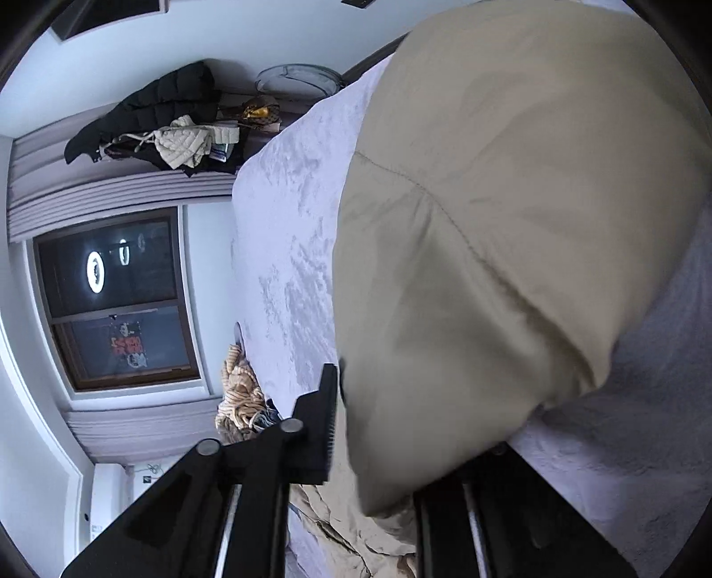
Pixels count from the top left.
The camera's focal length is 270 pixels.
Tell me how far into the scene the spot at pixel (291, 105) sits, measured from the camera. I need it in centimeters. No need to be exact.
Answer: Around 135 cm.
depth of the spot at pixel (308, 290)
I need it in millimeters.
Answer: Around 261 mm.
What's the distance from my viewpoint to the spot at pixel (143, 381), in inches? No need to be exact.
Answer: Around 70 in.
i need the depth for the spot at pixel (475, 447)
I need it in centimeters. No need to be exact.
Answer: Around 7 cm.
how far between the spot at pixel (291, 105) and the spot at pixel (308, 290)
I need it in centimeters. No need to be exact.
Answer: Around 167 cm.
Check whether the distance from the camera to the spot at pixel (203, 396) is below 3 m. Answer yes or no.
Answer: Yes.
